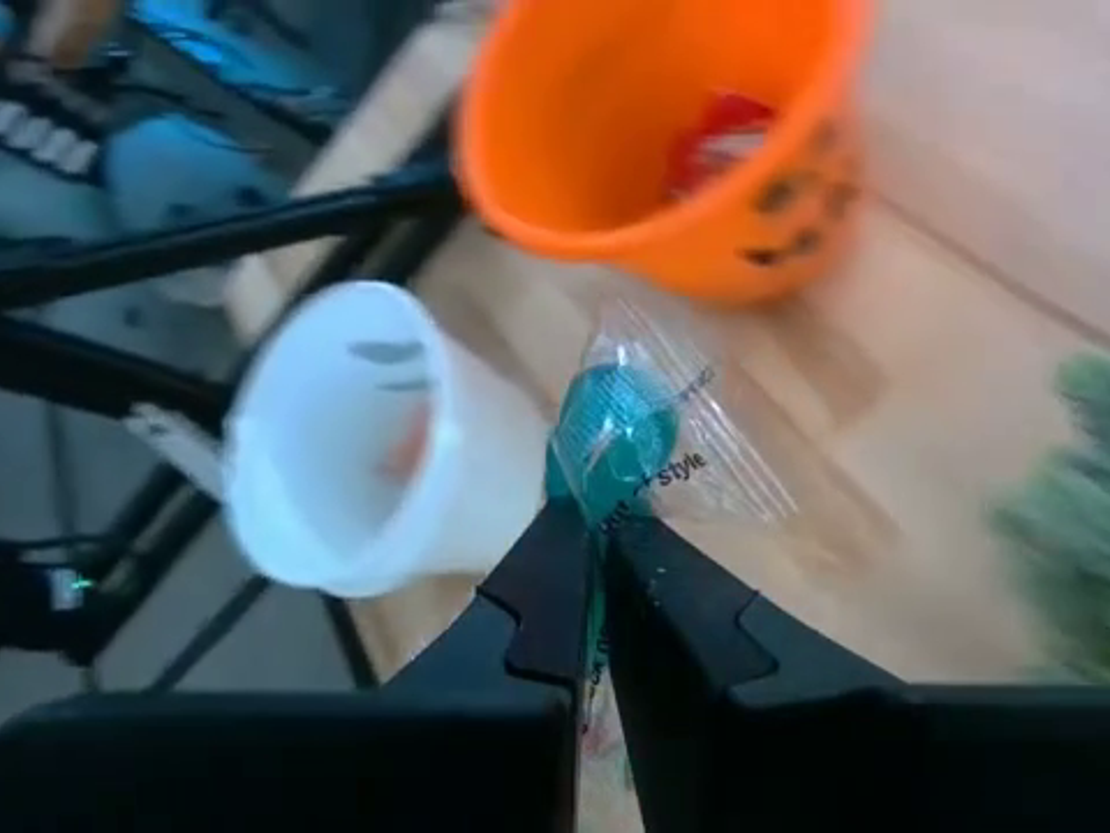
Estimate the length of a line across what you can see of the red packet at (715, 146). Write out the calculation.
Actual span: about 5.8 cm
Edges: (675, 197), (753, 100)
Span in pixels = sqrt((753 - 675)^2 + (197 - 100)^2) = 124 px
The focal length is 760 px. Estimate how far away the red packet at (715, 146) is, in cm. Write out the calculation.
Depth = focal length * actual span / span in pixels = 760 * 5.8 / 124 = 35.5 cm
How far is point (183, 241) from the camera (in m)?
0.424
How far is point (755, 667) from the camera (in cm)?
6.1
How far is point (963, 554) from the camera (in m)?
0.290
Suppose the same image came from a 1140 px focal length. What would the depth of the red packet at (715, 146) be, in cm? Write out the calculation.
Depth = focal length * actual span / span in pixels = 1140 * 5.8 / 124 = 53.3 cm
